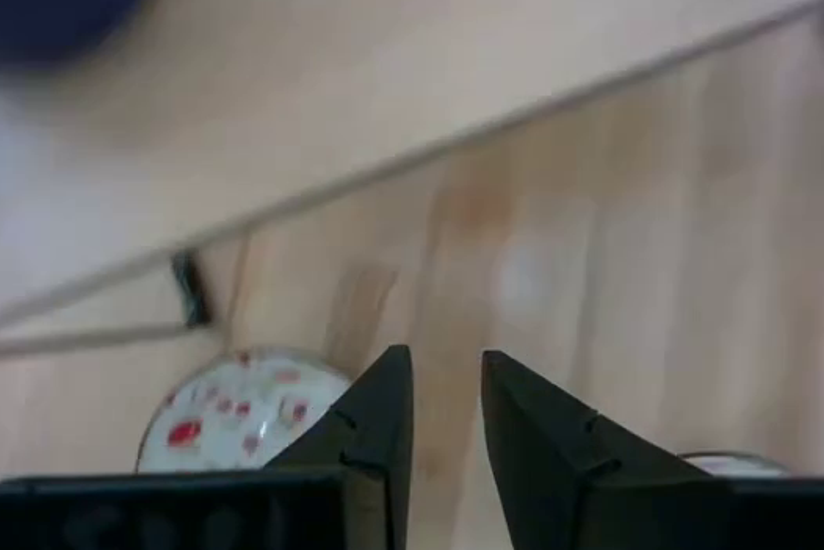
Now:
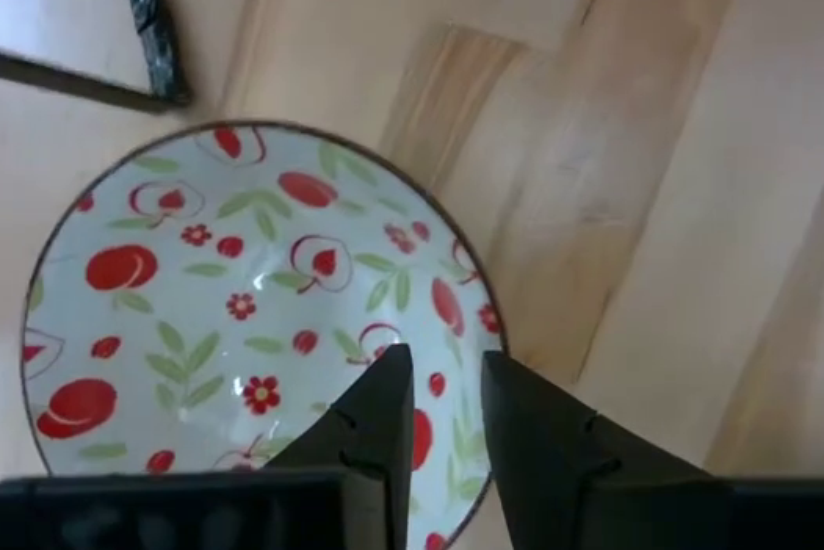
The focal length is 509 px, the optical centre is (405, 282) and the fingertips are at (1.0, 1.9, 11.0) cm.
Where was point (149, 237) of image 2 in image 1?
[200, 412]
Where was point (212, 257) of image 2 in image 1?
[233, 417]
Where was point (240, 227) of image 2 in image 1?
[248, 397]
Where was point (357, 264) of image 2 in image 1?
[317, 409]
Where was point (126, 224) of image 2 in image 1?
[190, 409]
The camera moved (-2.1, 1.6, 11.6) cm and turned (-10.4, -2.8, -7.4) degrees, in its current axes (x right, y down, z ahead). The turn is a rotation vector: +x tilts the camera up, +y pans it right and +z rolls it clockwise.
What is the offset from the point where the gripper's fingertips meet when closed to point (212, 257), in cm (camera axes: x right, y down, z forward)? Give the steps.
In image 1: (233, 417)
Lens distortion: small
With the camera's turn undone = (233, 417) rotated by (10.4, 2.8, 7.4) degrees = (255, 300)
Disparity in x = 255 - 212 = 43 px
Pixels from centre = 255 - 405 = -150 px
Depth = (focal length * move right - pixels from centre * move ahead) / disparity = (509 * (-2.1) - (-150) * 11.6) / 43 = (-1068.9 - (-1740)) / 43 = 671.1 / 43 = 15.6 cm
Right of the camera = (x - centre x) * depth / focal length = (212 - 405) * 15.6 / 509 = -5.9 cm
Down from the camera = (y - centre y) * depth / focal length = (257 - 282) * 15.6 / 509 = -0.8 cm
Offset = (right, down, depth) - fingertips = (-5.9, -0.8, 15.6) - (1.0, 1.9, 11.0) = (-6.9, -2.7, 4.6) cm
Between the fingers? no
